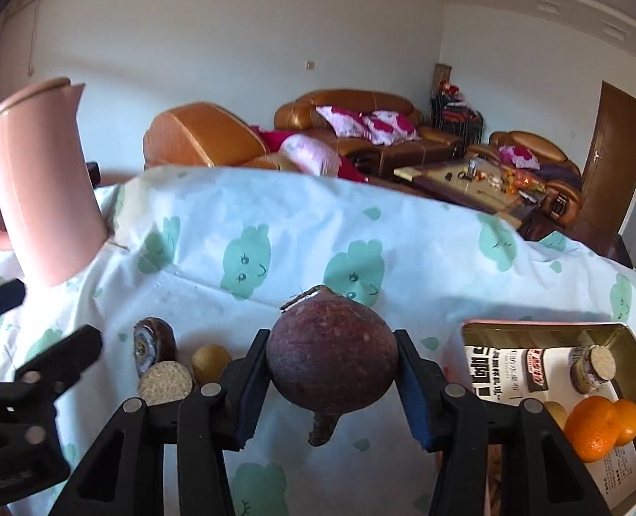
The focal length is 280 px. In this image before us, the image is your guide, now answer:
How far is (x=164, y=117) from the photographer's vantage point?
1050mm

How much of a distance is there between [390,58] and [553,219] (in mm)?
2736

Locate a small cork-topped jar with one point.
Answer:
(592, 369)

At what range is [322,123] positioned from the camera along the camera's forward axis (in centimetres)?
217.1

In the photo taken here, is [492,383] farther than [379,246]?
No

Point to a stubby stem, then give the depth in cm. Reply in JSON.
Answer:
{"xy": [322, 427], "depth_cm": 10.0}

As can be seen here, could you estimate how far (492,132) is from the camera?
3186 mm

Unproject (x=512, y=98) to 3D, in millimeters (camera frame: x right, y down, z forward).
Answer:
(2711, -2300, 2726)

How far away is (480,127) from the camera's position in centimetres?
323.7

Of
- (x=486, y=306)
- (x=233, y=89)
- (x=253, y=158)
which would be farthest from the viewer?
(x=233, y=89)

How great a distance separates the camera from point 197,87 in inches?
69.28

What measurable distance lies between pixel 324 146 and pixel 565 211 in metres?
2.729

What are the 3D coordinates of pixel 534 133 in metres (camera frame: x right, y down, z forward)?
(2.894, -1.718, 2.620)

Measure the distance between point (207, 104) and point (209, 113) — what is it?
105 mm

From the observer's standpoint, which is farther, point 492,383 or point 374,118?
point 374,118

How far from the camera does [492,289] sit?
0.183m

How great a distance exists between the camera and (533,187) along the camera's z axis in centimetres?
160.3

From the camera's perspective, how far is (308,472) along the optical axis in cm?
11.0

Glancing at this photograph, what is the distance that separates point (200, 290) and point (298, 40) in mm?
2768
